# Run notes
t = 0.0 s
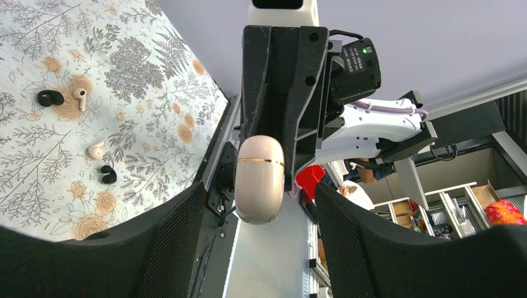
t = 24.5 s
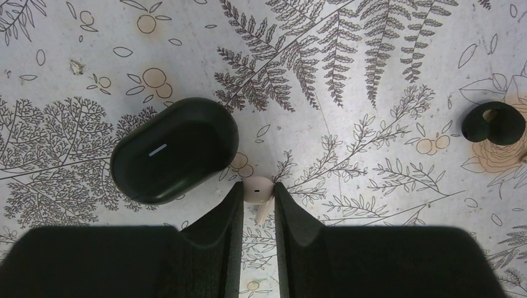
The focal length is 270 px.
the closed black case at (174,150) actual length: 0.066 metres
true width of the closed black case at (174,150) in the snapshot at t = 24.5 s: 0.038 metres
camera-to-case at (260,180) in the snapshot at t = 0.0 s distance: 0.136 metres
